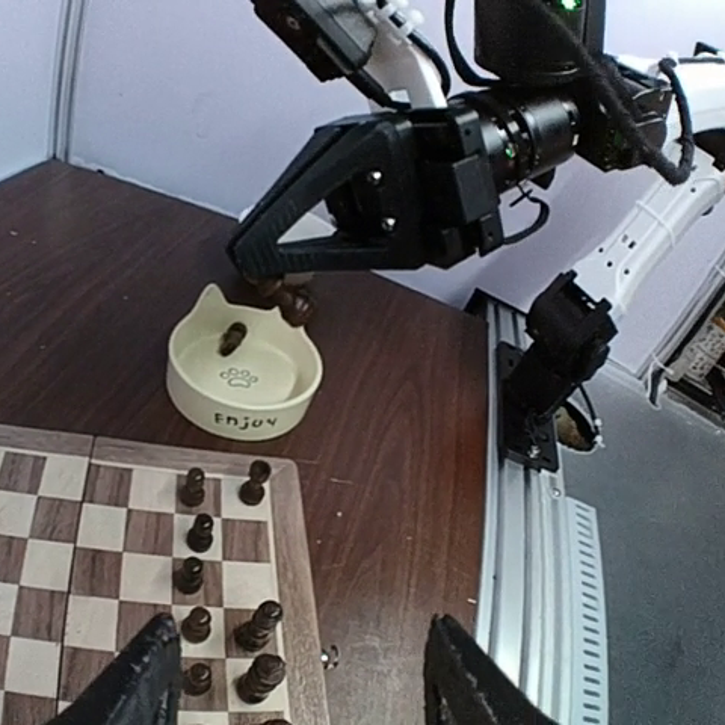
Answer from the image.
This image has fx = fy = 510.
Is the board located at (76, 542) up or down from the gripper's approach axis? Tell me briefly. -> Move the gripper down.
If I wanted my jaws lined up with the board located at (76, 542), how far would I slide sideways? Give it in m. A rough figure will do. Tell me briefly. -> It's 0.13 m to the left.
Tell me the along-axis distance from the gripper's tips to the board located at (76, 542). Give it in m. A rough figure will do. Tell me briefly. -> I'd say 0.14 m.
